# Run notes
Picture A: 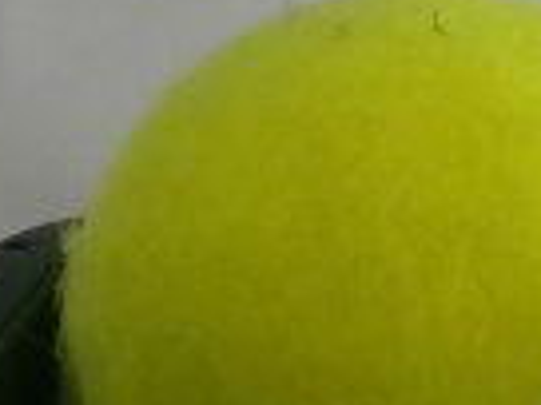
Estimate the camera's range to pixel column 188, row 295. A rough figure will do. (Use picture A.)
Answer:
7 cm
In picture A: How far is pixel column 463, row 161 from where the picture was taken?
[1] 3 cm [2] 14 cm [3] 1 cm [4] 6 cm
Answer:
4
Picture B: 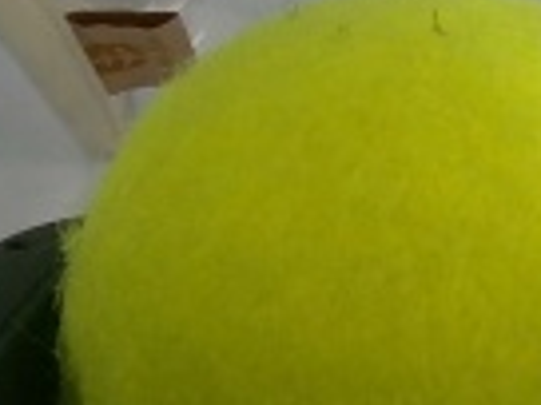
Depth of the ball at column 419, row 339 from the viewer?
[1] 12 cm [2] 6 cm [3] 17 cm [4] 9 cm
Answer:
2
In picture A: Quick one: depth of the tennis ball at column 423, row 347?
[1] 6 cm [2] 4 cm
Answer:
1
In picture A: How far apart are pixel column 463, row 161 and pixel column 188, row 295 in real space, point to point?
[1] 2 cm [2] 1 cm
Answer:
1
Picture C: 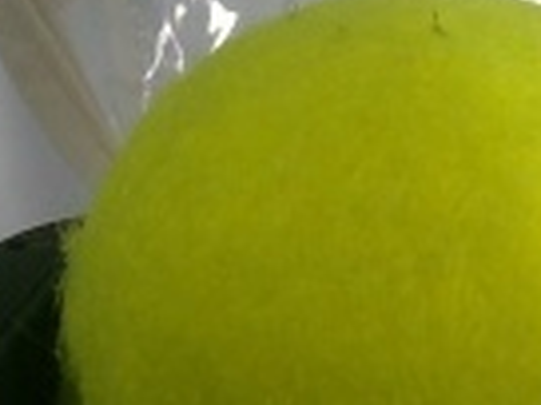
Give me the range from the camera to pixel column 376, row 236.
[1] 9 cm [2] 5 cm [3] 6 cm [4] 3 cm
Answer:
3
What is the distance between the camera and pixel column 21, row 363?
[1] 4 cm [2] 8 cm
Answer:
2
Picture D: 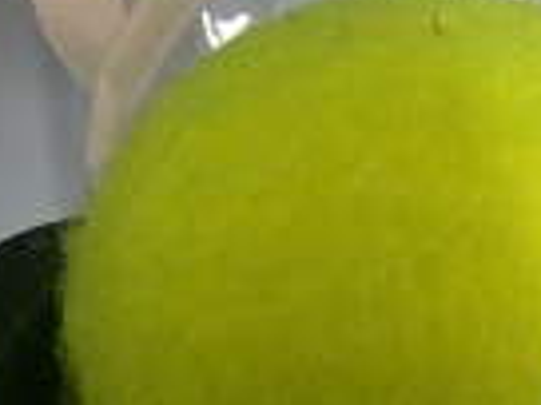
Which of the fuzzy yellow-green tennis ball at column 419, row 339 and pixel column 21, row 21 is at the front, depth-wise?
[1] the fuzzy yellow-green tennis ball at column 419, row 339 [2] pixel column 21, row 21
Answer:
1
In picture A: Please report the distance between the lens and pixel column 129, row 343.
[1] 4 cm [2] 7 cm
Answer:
2
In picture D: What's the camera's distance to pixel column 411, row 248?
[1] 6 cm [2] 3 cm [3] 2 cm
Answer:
1
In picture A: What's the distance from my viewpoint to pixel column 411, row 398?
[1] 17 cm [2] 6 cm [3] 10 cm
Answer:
2
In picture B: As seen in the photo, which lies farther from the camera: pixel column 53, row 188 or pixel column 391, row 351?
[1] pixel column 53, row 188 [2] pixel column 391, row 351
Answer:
1
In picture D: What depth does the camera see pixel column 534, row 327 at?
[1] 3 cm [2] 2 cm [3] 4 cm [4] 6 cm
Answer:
4
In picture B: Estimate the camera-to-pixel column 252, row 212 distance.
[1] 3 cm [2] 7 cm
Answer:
2
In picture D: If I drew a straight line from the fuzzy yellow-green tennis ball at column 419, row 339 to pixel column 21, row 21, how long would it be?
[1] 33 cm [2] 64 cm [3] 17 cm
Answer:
1
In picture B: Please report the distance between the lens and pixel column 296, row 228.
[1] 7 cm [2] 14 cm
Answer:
1
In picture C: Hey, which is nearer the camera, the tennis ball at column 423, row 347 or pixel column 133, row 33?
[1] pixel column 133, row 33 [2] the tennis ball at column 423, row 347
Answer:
2
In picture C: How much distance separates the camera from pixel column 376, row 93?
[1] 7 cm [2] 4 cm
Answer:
1
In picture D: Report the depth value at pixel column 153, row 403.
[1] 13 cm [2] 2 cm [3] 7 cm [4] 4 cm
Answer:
3
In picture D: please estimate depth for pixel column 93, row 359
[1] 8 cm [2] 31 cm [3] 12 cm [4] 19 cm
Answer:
1
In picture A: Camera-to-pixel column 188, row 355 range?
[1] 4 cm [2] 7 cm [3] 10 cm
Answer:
2
